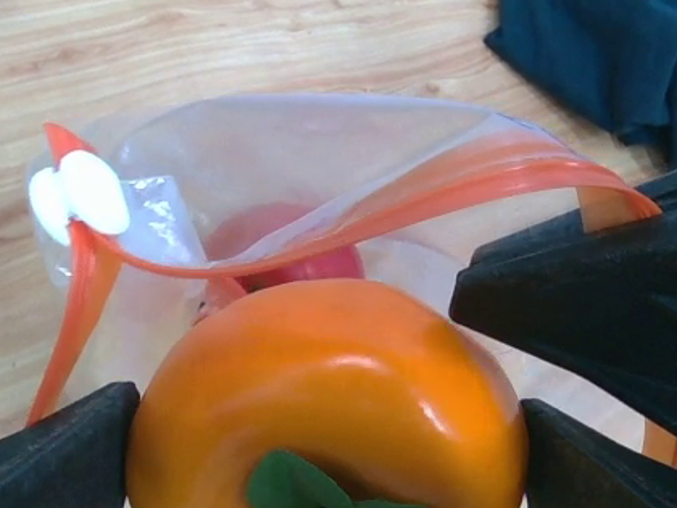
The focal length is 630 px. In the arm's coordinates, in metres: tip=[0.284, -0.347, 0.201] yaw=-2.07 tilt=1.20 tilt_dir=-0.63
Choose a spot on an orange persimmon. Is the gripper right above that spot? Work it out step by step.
Orange persimmon: pixel (328, 460)
Going straight down, the gripper lands at: (325, 408)
Offset right in the picture ≈ -0.010 m
Offset up in the picture ≈ -0.016 m
Picture right, in the arm's axes = (cos(yaw), sin(yaw)) = (cos(-2.07), sin(-2.07)) = (-0.479, -0.878)
Picture up, in the arm's axes = (-sin(yaw), cos(yaw)) = (0.878, -0.479)
Move = offset right × picture right + offset up × picture up = -0.010 × (-0.479, -0.878) + (-0.016) × (0.878, -0.479) = (-0.009, 0.016) m
Target = tip + move = (0.284, -0.347) + (-0.009, 0.016) = (0.275, -0.331) m
Distance to move = √((-0.009)² + 0.016²) = 0.018 m
Lined up (within 0.02 m)? 0.018 < 0.02, so yes
